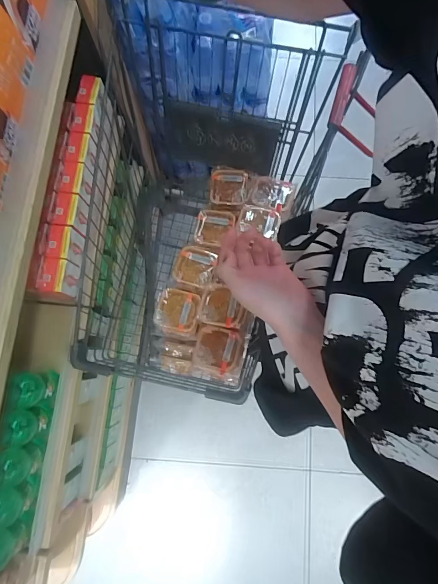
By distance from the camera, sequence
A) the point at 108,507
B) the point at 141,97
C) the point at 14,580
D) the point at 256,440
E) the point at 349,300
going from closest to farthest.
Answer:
the point at 349,300
the point at 14,580
the point at 141,97
the point at 108,507
the point at 256,440

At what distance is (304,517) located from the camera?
1.283 metres

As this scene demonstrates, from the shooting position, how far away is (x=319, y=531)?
4.157 feet

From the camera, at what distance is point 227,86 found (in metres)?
0.898

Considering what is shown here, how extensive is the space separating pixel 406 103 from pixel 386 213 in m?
0.088

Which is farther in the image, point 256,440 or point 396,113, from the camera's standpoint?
point 256,440

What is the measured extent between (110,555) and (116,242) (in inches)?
44.18

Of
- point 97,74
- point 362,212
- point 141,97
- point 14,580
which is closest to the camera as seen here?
point 362,212

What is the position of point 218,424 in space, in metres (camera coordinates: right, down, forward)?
(-0.003, 0.539, 1.389)

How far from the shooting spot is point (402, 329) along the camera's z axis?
0.222 metres

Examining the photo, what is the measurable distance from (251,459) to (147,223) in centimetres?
96.5

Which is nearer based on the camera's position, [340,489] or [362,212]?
[362,212]

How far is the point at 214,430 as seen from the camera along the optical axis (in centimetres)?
137.6

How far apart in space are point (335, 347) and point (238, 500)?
4.231 feet

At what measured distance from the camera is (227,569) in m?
1.291

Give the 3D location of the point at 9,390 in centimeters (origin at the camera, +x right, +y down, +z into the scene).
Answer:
(-35.0, 16.4, 57.1)

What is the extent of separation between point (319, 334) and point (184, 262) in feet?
1.699

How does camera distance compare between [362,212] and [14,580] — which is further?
[14,580]

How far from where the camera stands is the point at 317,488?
1.290m

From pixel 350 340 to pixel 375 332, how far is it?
2.2cm

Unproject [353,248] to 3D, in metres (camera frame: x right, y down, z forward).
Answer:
(0.116, -0.038, 0.294)

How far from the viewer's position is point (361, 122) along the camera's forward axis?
28.56 inches

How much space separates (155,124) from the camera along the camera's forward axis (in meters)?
1.066
